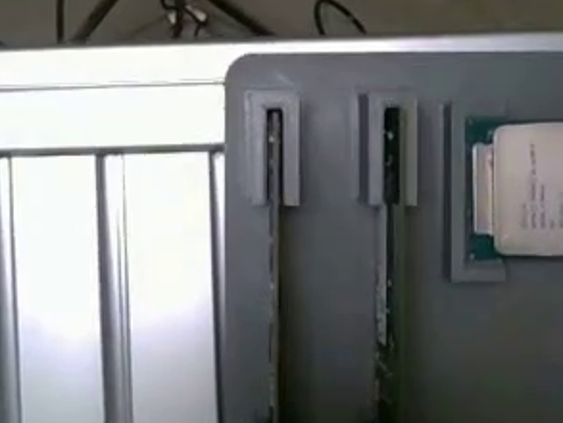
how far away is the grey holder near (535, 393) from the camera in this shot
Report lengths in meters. 0.262
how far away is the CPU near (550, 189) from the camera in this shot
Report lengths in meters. 0.243
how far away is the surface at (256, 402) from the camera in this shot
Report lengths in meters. 0.257
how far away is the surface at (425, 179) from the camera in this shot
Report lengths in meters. 0.254
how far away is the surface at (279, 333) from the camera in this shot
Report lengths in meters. 0.259
